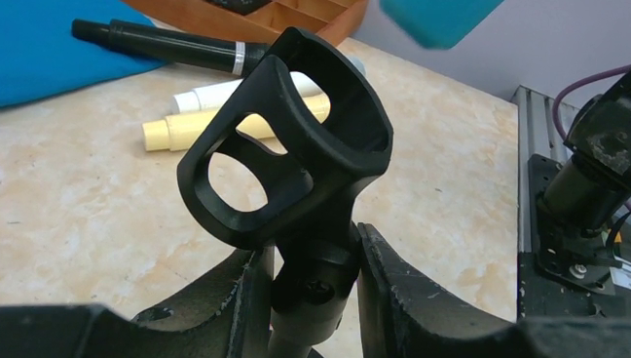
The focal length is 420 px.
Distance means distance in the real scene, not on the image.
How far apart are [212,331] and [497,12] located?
2.328ft

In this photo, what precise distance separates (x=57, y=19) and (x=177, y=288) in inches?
13.84

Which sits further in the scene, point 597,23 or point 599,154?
point 597,23

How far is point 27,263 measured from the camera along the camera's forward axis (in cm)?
26.9

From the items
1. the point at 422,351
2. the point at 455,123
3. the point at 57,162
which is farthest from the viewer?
the point at 455,123

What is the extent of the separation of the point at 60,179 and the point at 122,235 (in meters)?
0.08

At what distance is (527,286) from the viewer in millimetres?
359

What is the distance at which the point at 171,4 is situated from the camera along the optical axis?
1.760 feet

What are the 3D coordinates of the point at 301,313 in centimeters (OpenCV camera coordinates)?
(-0.4, 4.0, 12.4)

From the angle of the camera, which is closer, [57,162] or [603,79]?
[57,162]

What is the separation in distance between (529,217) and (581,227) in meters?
0.05

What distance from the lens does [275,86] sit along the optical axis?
0.09 metres

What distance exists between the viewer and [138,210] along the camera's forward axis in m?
0.32

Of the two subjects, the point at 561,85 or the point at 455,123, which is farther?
the point at 561,85

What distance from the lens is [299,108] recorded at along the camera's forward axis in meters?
0.09

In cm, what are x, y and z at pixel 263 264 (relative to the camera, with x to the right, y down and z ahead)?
(-1.4, 2.3, 11.3)

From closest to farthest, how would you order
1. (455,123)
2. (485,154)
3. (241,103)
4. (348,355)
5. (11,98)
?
(241,103), (348,355), (11,98), (485,154), (455,123)

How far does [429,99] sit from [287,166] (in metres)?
0.50

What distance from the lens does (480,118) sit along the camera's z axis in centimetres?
57.2

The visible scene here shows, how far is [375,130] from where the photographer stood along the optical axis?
0.361 feet

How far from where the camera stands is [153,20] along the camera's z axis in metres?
0.55

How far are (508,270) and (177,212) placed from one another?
28.7 cm

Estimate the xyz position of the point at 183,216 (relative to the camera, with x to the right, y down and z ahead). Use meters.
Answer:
(-0.104, 0.029, 0.329)
